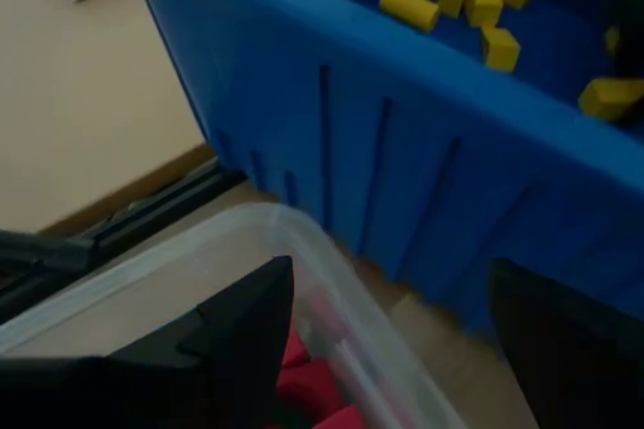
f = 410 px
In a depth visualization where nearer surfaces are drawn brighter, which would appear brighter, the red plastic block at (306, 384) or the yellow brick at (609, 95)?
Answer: The red plastic block
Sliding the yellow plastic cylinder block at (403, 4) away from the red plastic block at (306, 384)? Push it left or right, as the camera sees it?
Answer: Right
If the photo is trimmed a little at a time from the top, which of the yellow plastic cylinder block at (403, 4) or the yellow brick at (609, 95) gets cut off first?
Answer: The yellow plastic cylinder block
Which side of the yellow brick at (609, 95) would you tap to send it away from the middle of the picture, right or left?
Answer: Left
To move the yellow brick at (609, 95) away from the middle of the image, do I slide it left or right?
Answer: Right
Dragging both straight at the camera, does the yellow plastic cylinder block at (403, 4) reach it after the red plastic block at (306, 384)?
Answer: Yes
